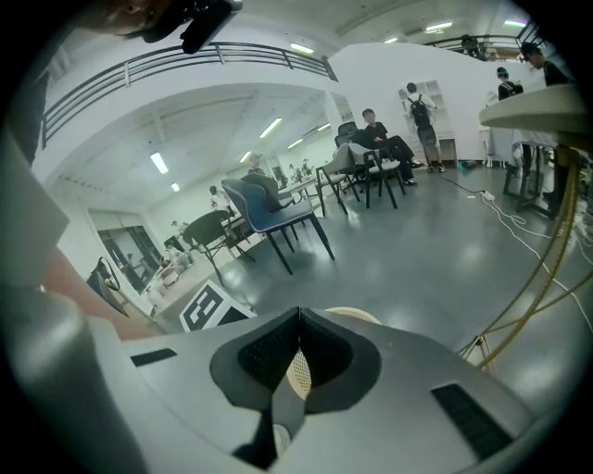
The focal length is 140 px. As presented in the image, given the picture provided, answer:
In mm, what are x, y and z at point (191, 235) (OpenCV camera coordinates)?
(-1032, -24, 1128)

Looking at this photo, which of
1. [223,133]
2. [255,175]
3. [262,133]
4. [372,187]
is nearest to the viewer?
[255,175]

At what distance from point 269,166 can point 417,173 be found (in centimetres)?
469.6

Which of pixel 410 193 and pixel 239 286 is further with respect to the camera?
pixel 410 193

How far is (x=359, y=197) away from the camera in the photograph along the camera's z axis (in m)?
2.11

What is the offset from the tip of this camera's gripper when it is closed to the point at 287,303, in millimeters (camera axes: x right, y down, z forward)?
(-72, 371, 747)

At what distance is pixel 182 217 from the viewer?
448.5cm

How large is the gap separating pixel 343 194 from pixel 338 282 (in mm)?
2144

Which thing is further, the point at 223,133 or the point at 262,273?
the point at 223,133

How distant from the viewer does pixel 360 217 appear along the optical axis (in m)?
1.51

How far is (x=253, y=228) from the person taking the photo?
0.88 m

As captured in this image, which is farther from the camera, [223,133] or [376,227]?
[223,133]

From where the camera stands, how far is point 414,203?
51.64 inches

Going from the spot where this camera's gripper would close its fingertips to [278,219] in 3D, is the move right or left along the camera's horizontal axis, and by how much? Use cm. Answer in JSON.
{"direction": "left", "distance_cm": 14.4}

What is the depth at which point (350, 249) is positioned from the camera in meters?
1.09

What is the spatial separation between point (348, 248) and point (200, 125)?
12.439 ft

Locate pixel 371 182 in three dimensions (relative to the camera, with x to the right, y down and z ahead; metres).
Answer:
(1.472, -1.144, 2.581)

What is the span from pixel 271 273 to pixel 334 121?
148.86 inches

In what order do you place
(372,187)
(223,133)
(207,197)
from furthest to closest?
(207,197) > (223,133) > (372,187)

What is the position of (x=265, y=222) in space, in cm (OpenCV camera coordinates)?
(-25.7, -11.6, 102.0)

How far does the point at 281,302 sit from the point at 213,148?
472.5 cm

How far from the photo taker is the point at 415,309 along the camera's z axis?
1.632ft

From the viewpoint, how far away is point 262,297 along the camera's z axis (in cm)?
98.0

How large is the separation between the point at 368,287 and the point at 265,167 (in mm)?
5372

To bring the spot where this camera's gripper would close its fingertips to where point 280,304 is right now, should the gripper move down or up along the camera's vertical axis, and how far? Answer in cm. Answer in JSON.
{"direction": "down", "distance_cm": 38.7}

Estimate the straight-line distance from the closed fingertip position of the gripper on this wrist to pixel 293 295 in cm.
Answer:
85.6

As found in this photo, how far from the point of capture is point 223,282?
1400 millimetres
